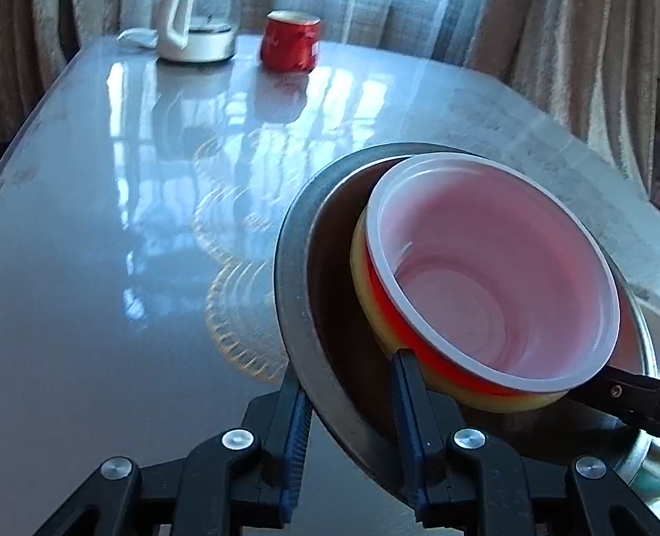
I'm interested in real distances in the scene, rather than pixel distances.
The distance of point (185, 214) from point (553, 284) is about 0.25 m.
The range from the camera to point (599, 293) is 0.14 m.
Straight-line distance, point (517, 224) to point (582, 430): 0.10 m.
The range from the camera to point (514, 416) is 0.14 m.
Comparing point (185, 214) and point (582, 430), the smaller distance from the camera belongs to point (582, 430).
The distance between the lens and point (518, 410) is 0.12 m.
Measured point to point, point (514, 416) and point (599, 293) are 0.06 m apart.
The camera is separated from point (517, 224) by 0.18 m.
